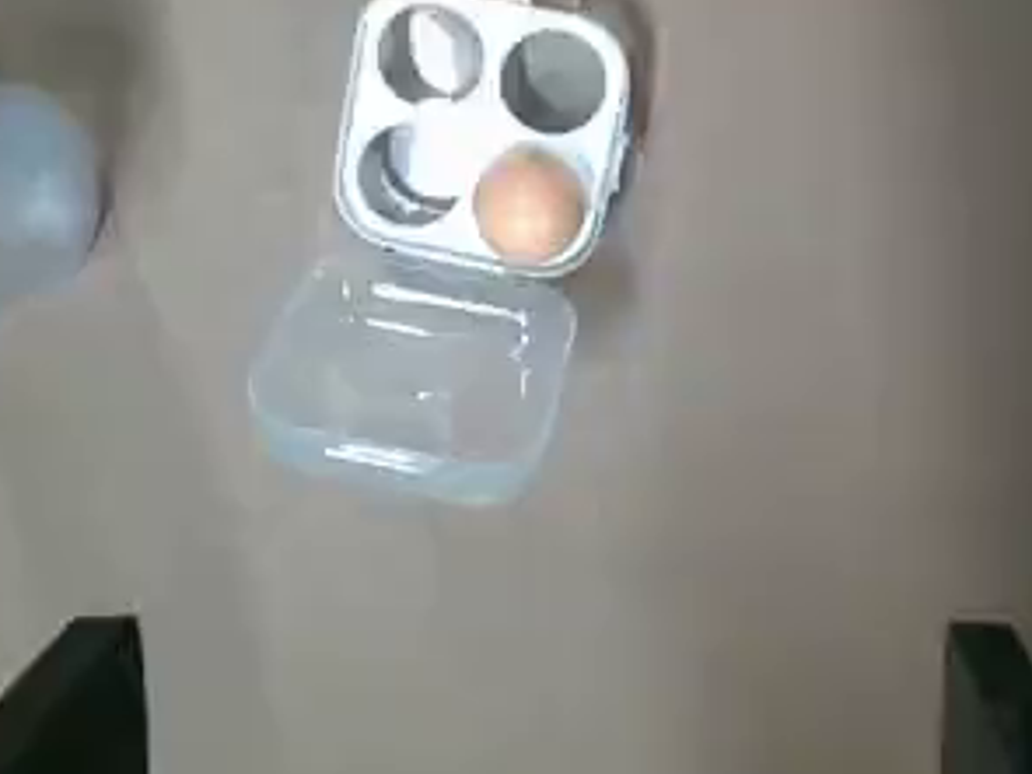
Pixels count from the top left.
Q: Which is shorter in length in real life, the egg carton seen at (460, 75) or the brown egg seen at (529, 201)? Answer in JSON.
A: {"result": "brown egg"}
Q: The brown egg doesn't move. Which direction in the frame, up or down, does the egg carton seen at (460, 75) have to travel to reach it? Answer in JSON.
A: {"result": "down"}
